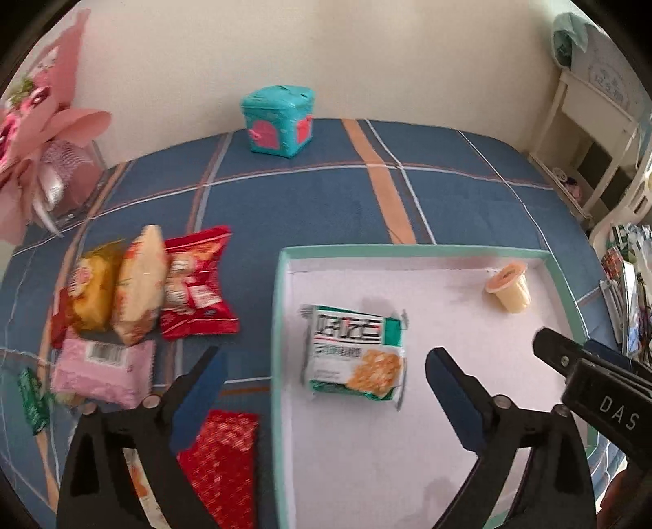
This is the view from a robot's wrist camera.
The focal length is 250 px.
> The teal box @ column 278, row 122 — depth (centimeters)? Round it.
25cm
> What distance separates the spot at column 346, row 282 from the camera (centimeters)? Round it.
20cm
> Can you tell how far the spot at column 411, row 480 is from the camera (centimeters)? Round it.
12cm
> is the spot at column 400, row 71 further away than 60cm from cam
nope
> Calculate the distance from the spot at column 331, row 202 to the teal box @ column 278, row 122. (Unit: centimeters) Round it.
12cm
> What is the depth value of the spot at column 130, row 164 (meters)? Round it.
0.32m
